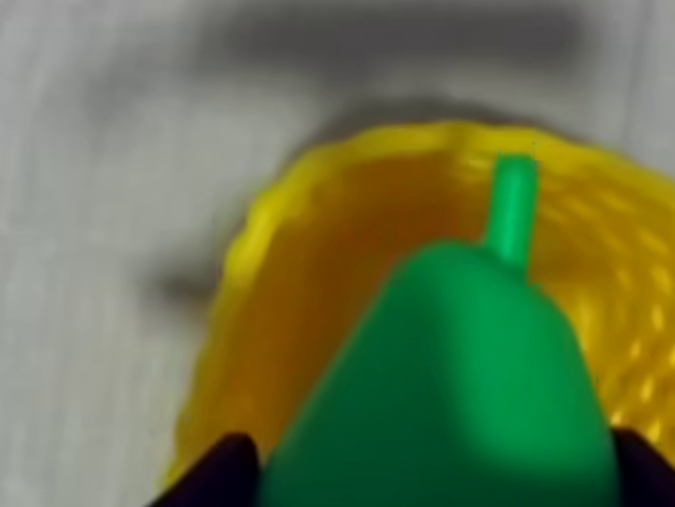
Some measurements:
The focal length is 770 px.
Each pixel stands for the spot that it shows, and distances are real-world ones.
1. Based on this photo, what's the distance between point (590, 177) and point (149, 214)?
~16.8 centimeters.
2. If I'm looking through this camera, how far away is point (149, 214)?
~29.5 centimeters.
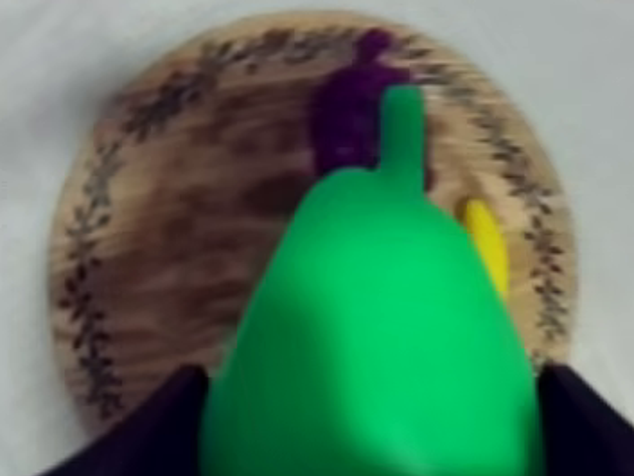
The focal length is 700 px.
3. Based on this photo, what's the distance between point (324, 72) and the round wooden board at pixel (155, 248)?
~13.7 centimeters.
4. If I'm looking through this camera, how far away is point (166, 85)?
~37.6 centimeters.
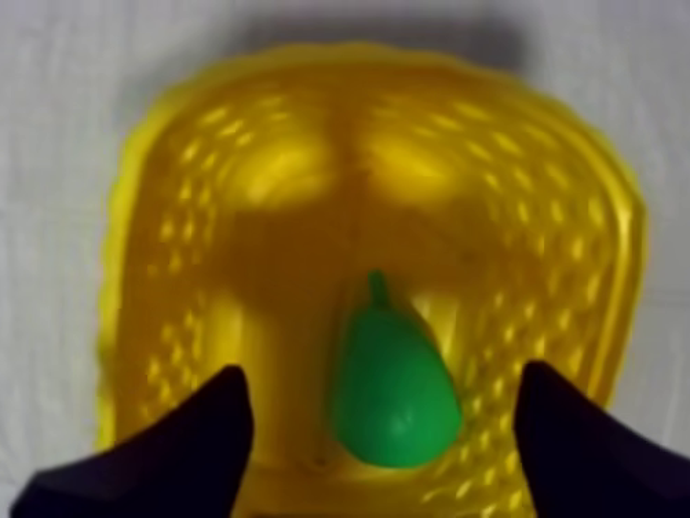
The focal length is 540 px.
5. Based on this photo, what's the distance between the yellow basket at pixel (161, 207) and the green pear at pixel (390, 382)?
~11.3 centimeters.
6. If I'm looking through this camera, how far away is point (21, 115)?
~23.3 centimeters.
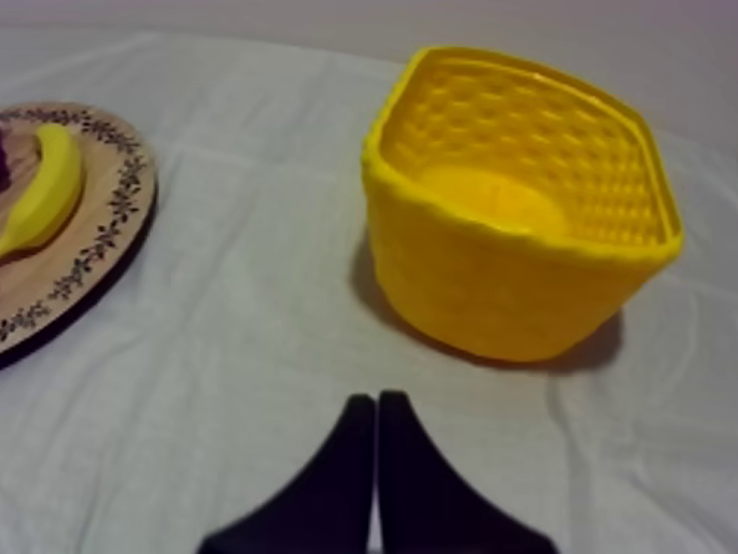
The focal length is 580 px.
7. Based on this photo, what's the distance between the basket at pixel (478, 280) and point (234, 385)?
~13.8 centimeters.
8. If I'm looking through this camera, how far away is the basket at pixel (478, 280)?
~27.9 centimeters.
